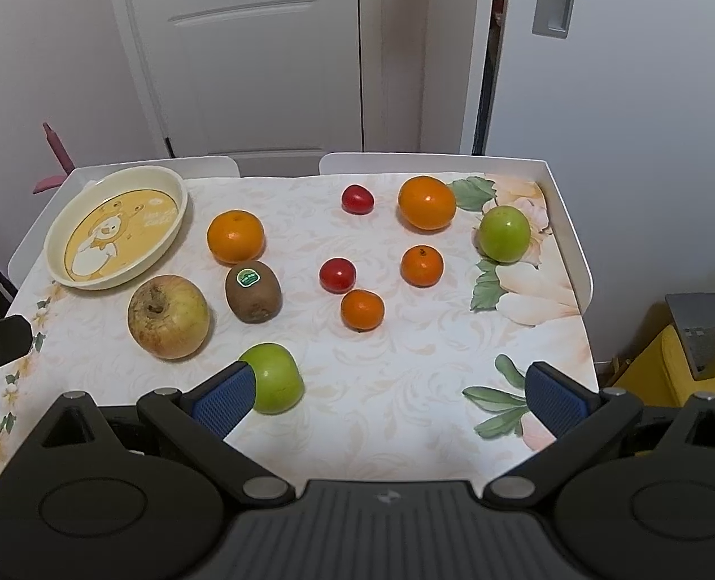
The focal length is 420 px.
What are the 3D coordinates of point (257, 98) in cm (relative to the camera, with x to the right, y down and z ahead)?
(-34.4, -63.8, 128.6)

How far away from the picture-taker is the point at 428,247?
0.382 m

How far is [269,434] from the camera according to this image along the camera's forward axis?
308mm

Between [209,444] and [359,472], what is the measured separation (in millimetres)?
241

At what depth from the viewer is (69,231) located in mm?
445

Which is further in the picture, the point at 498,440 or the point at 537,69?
the point at 537,69

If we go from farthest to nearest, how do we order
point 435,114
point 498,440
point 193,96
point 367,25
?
point 193,96
point 367,25
point 435,114
point 498,440

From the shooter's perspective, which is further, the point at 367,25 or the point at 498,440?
the point at 367,25

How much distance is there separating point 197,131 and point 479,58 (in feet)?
4.132

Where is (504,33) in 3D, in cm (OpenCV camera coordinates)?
(16.4, -29.2, 39.4)

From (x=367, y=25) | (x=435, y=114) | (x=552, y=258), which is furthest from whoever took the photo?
(x=367, y=25)

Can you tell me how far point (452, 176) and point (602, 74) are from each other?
24.7 centimetres

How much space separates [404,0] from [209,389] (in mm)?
1237

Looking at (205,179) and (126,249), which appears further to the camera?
(205,179)

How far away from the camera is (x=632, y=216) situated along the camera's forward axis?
0.596 meters

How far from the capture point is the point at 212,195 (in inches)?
19.10

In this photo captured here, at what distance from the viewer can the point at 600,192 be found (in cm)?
56.2

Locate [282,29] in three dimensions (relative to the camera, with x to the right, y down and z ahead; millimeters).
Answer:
(-241, -785, 1086)

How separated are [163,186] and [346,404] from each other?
36.0 cm

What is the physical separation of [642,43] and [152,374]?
656 mm

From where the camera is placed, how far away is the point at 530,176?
0.460m

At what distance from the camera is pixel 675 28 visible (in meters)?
0.334

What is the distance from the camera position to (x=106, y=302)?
1.288 feet
